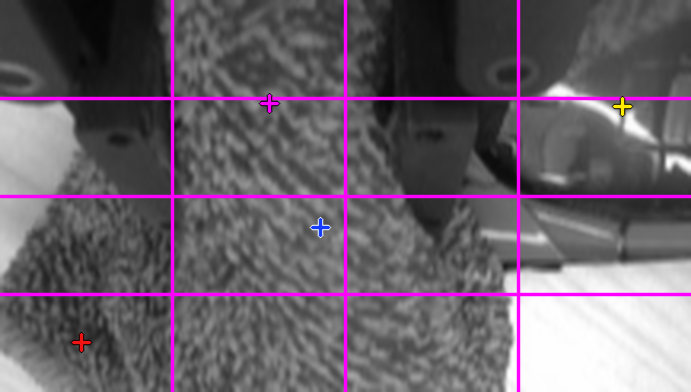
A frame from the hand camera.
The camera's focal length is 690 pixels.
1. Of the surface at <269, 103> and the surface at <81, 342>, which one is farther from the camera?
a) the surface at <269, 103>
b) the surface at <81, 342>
b)
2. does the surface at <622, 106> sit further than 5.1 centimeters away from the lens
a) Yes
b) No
a)
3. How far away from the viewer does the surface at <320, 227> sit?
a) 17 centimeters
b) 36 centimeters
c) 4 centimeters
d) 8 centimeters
d)
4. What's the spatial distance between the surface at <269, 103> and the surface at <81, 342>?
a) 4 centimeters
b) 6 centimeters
b)
